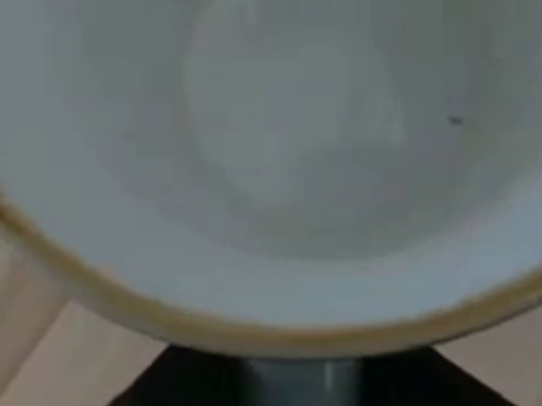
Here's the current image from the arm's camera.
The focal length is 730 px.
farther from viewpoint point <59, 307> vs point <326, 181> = Point <59, 307>
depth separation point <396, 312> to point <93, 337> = 128 mm
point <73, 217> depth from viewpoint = 82 mm
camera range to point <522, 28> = 115 mm
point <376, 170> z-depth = 128 mm
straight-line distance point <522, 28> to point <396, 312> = 65 mm
